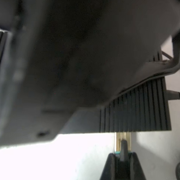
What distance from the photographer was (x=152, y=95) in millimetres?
83

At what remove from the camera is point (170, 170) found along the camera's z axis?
0.306ft

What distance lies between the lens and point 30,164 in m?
0.106

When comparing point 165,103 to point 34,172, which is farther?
point 34,172

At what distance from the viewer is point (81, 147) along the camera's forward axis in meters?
0.105

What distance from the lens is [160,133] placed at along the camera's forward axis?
10.0 cm

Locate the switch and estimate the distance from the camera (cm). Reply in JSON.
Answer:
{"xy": [138, 109], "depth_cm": 8.1}

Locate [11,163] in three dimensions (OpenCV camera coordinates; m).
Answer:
(-0.052, 0.047, 0.108)

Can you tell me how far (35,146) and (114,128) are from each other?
0.063m

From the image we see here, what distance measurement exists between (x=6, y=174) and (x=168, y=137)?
123 mm

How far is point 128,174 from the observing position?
7.9 centimetres

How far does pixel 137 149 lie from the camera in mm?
100

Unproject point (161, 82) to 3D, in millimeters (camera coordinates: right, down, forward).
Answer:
(52, -5, 83)

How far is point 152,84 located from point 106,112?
0.124 feet

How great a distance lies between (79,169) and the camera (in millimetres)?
101

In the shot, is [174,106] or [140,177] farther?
[174,106]

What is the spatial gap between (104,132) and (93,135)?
2.7 cm

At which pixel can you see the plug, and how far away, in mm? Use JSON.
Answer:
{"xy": [118, 141], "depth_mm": 90}
